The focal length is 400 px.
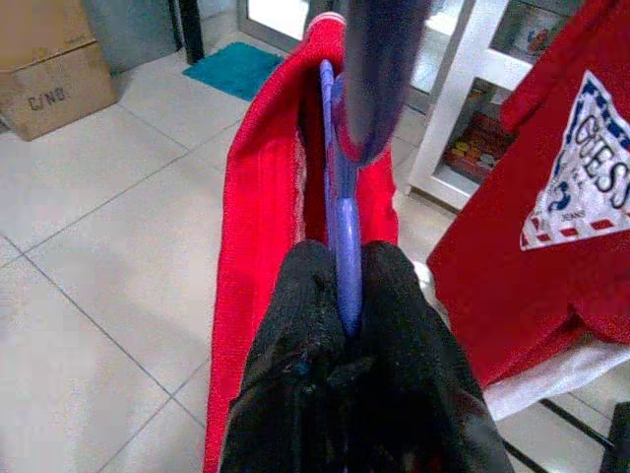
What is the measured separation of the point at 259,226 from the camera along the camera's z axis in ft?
0.466

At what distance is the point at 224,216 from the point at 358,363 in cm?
9.3

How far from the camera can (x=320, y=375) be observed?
6.0 centimetres

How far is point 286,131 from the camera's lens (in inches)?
5.50

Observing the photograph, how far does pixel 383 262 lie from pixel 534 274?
0.522 meters

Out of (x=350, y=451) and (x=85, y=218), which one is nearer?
(x=350, y=451)

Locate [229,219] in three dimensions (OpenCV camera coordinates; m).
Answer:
(-0.031, -0.004, 0.141)

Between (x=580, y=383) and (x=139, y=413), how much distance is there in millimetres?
766

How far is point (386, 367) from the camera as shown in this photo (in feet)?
0.203

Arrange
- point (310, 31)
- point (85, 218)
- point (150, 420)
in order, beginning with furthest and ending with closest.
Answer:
point (85, 218) → point (150, 420) → point (310, 31)

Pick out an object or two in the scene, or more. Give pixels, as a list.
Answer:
- purple plastic hanger [341, 212]

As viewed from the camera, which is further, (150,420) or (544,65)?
(150,420)

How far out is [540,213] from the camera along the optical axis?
0.504m

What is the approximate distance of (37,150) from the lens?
120.2cm

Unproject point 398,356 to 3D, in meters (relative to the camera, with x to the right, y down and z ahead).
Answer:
(0.013, 0.020, 0.062)

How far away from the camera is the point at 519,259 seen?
0.549m

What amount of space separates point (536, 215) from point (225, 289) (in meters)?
0.493

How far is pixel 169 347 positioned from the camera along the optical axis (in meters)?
0.869
